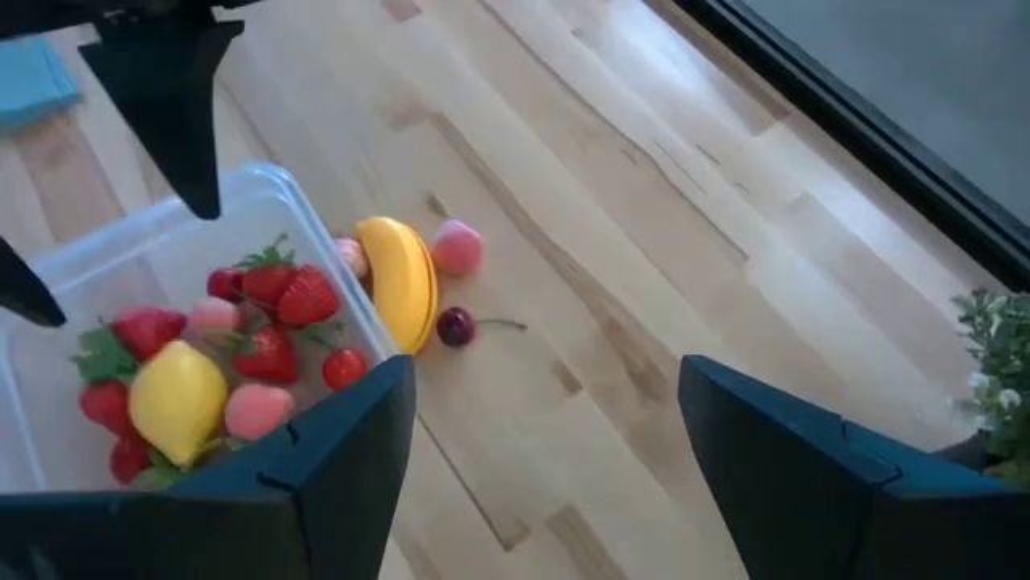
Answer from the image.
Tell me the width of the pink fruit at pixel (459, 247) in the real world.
3.2 centimeters

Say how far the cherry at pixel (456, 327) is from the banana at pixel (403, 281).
4.0 centimeters

